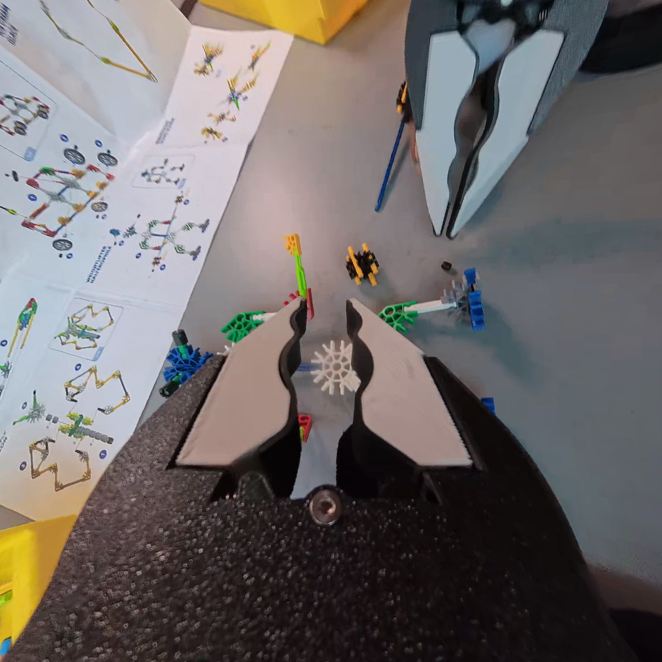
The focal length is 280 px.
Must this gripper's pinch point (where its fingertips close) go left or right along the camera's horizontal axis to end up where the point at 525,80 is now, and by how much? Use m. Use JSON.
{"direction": "right", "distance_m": 0.103}

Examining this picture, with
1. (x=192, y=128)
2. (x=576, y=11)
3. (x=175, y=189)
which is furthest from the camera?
(x=192, y=128)

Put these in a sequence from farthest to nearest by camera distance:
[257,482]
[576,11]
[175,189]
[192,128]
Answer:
1. [192,128]
2. [175,189]
3. [576,11]
4. [257,482]

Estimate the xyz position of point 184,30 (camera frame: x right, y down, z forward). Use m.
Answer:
(-0.188, -0.387, 0.357)

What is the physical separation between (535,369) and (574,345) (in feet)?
0.091

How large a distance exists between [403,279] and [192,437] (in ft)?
0.595

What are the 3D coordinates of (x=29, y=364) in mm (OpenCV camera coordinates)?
(-292, 33, 269)

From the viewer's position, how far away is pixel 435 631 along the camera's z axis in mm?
39

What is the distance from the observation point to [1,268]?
27.8cm

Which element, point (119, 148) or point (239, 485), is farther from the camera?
point (119, 148)

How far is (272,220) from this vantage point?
0.260 metres

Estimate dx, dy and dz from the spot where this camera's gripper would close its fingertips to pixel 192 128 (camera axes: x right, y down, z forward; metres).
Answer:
(-0.164, -0.224, 0.175)

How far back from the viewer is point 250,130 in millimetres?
304

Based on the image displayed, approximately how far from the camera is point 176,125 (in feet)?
1.102

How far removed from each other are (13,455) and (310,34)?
51.6 cm

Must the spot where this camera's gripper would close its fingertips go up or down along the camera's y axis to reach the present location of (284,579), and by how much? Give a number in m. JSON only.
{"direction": "down", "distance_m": 0.053}

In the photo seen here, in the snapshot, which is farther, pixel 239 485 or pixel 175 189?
pixel 175 189

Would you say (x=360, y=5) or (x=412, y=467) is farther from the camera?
(x=360, y=5)

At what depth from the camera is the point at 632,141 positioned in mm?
201

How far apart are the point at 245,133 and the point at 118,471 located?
34.9 centimetres

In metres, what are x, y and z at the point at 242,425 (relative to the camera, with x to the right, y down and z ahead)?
(-0.023, 0.025, 0.072)

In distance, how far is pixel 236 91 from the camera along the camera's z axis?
1.080 feet

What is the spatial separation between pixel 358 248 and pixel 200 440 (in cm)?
19.5

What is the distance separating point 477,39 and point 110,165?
38.2 cm

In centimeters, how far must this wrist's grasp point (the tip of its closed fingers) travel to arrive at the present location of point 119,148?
36.7

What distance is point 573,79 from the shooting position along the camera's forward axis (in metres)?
0.228

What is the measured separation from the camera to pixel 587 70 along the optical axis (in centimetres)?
22.6
